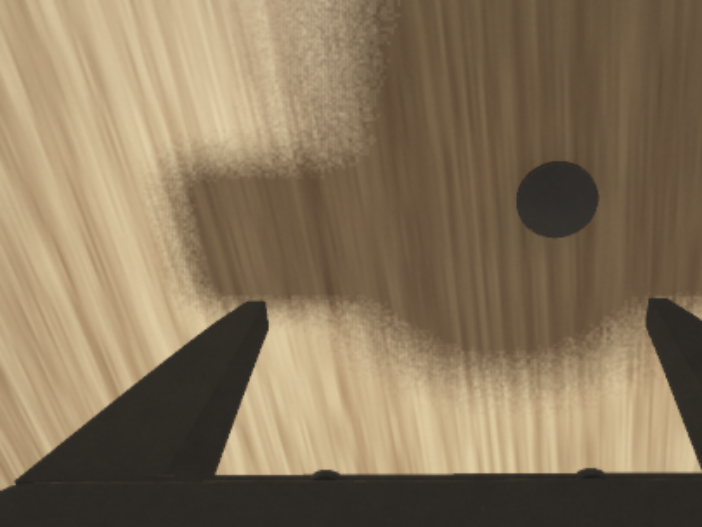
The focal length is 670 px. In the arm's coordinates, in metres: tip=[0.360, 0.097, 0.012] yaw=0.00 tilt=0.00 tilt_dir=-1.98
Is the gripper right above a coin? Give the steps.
Coin: at (557, 200)
Spot straight below the gripper: (456, 241)
Error right in the image ≈ 0.025 m
Error up in the image ≈ 0.013 m
Image right, in the arm's axes = (cos(yaw), sin(yaw)) = (cos(0.00), sin(0.00)) = (1.000, 0.000)
Image up, in the arm's axes = (-sin(yaw), cos(yaw)) = (0.000, 1.000)
Move = error right × image right + error up × image up = 0.025 × (1.000, 0.000) + 0.013 × (0.000, 1.000) = (0.025, 0.013) m
Goal = tip + move = (0.360, 0.097) + (0.025, 0.013) = (0.385, 0.110) m
Distance to move = √(0.025² + 0.013²) = 0.028 m
Lined up (within 0.02 m)? 0.028 ≥ 0.02, so no
